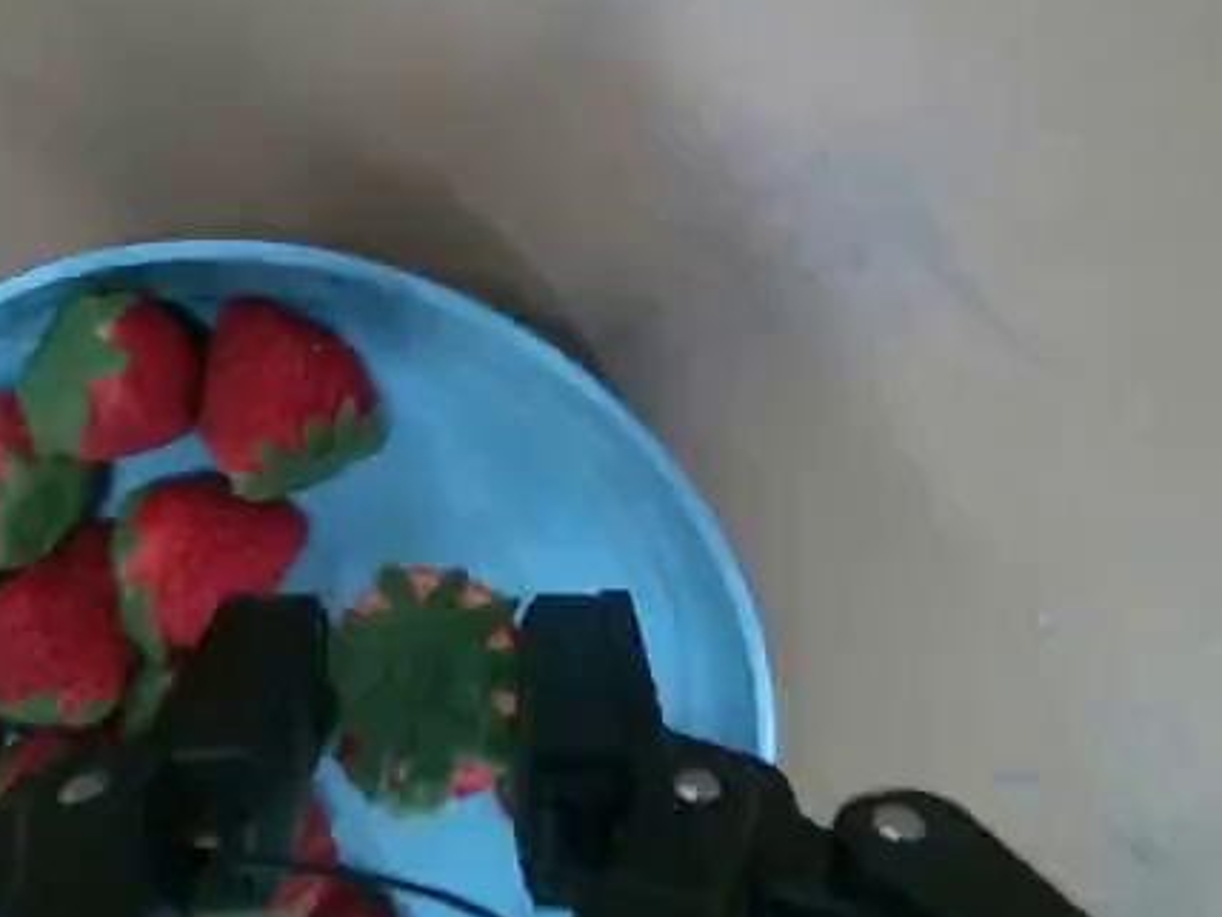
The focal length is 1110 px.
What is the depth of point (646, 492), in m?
0.20
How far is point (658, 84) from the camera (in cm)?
20.1
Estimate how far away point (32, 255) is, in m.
0.22
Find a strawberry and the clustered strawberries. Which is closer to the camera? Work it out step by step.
Strawberry: at (426, 675), depth ≈ 14.2 cm
Clustered strawberries: at (49, 635), depth ≈ 20.3 cm
Comparison: 14.2 < 20.3
Answer: strawberry
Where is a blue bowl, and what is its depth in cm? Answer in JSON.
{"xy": [715, 572], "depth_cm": 19.8}
